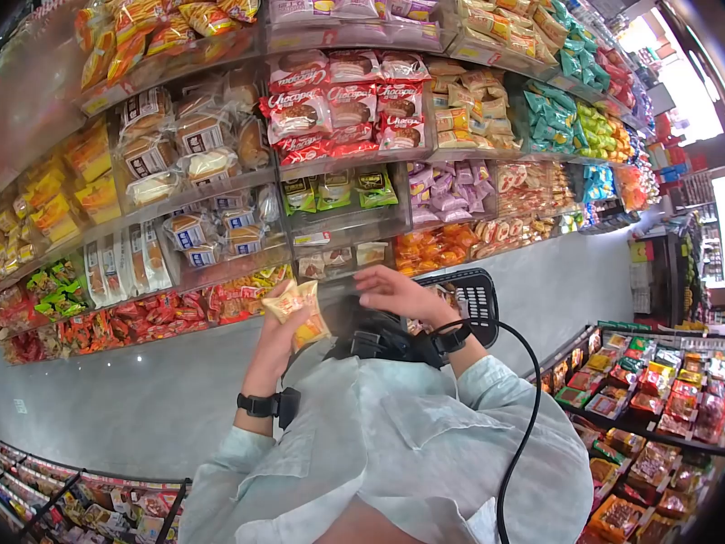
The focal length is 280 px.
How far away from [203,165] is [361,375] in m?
0.417

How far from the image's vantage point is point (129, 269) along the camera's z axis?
21.21 inches

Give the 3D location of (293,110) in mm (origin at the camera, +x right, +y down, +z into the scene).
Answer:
(-102, -247, 365)

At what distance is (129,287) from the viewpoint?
0.531m

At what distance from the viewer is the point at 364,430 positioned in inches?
10.80

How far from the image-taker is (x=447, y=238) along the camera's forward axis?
0.913 metres

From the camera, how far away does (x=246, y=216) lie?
636 mm

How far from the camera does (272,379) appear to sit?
407mm

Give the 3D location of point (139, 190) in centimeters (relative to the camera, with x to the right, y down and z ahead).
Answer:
(-38.3, -14.3, 35.2)

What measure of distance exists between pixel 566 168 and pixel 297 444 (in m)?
1.387

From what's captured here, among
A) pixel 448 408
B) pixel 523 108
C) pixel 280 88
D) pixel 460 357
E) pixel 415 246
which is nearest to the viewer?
pixel 448 408

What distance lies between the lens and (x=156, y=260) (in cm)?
52.7

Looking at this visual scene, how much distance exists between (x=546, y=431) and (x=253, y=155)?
60.6 centimetres

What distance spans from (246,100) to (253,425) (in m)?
0.542

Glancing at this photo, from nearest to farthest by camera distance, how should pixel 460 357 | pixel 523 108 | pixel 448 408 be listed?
pixel 448 408 < pixel 460 357 < pixel 523 108

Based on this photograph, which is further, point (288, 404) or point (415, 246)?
point (415, 246)

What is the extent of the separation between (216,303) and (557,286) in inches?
94.02

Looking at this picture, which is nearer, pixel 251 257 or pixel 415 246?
pixel 251 257

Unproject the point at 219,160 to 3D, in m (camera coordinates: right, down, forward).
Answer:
(-0.229, -0.181, 0.379)

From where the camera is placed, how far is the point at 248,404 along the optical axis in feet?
1.246

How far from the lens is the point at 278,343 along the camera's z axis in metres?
0.409

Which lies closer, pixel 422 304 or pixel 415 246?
pixel 422 304

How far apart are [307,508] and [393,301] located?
0.340 m
